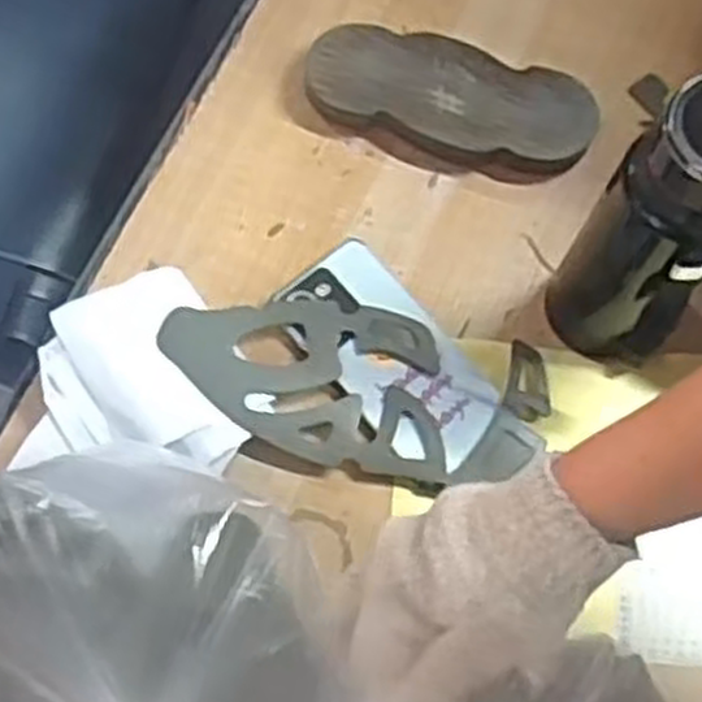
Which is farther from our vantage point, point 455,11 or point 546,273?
point 455,11

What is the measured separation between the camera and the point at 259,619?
48.4 cm

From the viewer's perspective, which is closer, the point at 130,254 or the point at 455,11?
the point at 130,254

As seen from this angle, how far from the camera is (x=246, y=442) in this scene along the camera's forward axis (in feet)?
2.178

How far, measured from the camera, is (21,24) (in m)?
1.010

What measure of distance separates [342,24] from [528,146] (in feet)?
0.555

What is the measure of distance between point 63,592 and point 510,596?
0.213 m

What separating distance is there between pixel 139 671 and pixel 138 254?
32.8cm

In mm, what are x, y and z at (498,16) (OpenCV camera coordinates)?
(110, -251, 814)

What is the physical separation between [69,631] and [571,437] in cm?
36.1

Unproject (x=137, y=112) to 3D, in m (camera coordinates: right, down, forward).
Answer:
(-0.207, -0.229, 1.009)

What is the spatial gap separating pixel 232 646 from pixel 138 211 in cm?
35.3

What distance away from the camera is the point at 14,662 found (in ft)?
1.540

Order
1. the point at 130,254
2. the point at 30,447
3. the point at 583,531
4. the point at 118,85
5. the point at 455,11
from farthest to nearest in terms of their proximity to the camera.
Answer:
1. the point at 118,85
2. the point at 455,11
3. the point at 130,254
4. the point at 30,447
5. the point at 583,531

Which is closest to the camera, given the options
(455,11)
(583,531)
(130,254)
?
(583,531)

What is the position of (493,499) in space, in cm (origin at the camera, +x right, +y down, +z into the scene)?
(5.7, 6.0, 42.4)

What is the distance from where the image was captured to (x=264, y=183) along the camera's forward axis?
743 millimetres

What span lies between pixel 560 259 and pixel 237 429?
0.832 ft

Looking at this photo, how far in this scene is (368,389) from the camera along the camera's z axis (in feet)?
2.233

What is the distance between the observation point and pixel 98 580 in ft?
1.602

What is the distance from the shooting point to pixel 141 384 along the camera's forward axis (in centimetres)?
65.6

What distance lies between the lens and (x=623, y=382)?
698 millimetres

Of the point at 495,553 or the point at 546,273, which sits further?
the point at 546,273
